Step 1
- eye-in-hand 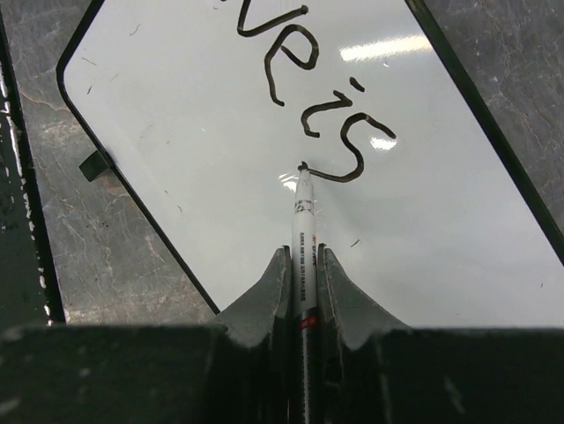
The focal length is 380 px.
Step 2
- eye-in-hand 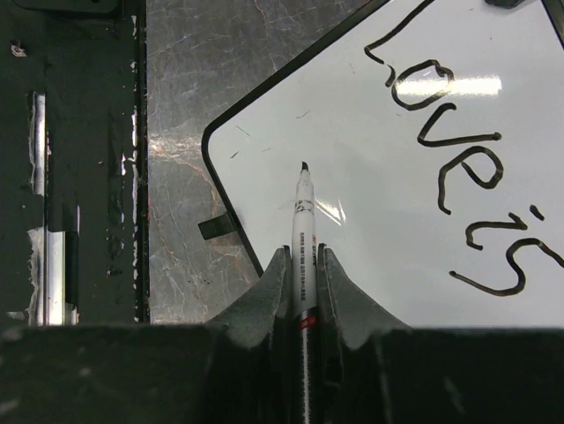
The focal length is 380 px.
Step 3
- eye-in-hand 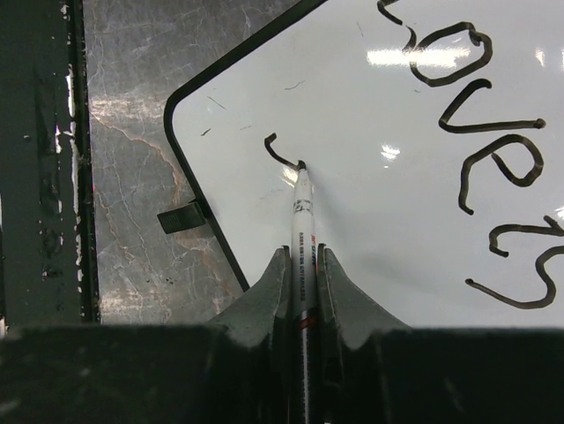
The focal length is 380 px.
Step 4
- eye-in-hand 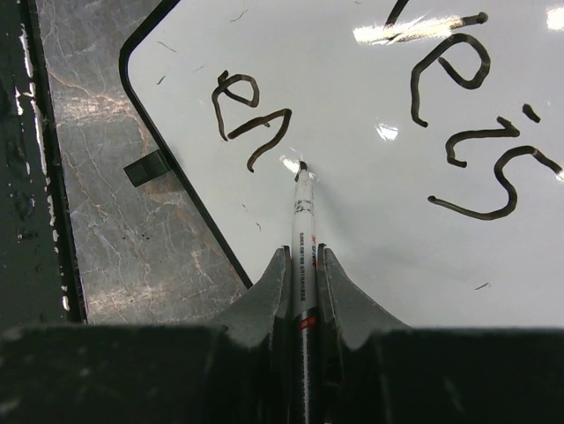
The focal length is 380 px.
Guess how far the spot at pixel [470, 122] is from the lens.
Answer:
Approximately 14.8 cm.
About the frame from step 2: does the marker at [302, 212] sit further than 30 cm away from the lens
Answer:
No.
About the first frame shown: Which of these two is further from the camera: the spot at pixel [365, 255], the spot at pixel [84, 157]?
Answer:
The spot at pixel [84, 157].
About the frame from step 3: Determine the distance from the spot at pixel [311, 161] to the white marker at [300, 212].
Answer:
Approximately 3.2 cm.
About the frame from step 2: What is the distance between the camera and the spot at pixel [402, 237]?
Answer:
Approximately 20.5 cm.
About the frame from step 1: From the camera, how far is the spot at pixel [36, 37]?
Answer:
Approximately 28.7 cm.
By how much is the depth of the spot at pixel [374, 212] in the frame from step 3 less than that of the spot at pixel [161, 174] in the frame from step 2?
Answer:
11.4 cm.
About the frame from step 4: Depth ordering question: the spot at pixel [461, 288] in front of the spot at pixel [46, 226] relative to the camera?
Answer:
Yes.
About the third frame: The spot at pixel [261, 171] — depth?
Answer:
Approximately 19.6 cm.
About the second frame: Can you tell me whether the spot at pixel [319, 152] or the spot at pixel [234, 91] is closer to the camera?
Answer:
The spot at pixel [319, 152].
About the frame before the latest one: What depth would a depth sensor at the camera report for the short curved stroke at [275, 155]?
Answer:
Approximately 19.0 cm.
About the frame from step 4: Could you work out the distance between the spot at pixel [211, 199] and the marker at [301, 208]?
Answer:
Approximately 7.3 cm.
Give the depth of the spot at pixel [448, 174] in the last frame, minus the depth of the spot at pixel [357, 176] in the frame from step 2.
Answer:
-5.2 cm.
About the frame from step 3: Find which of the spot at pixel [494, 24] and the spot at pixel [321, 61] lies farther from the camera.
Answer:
The spot at pixel [321, 61].
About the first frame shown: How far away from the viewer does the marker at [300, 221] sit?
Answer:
Approximately 15.7 cm.
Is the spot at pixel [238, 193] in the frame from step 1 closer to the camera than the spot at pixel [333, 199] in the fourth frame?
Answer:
No.
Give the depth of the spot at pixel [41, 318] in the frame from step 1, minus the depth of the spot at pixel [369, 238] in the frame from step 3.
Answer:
11.0 cm.
